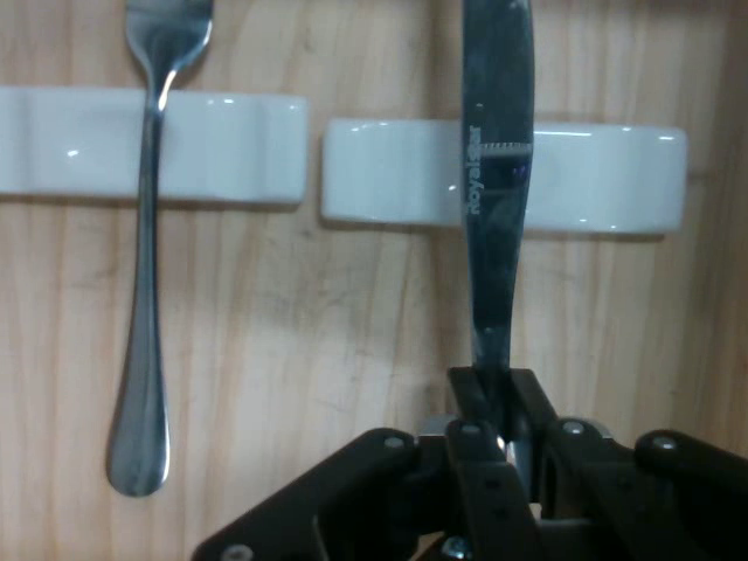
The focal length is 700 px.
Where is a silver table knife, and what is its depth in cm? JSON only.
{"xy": [496, 187], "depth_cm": 17.5}
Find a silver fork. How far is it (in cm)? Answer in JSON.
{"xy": [145, 234], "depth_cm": 23.7}
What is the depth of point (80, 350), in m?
0.245
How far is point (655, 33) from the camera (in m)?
0.230
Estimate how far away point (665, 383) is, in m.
0.244
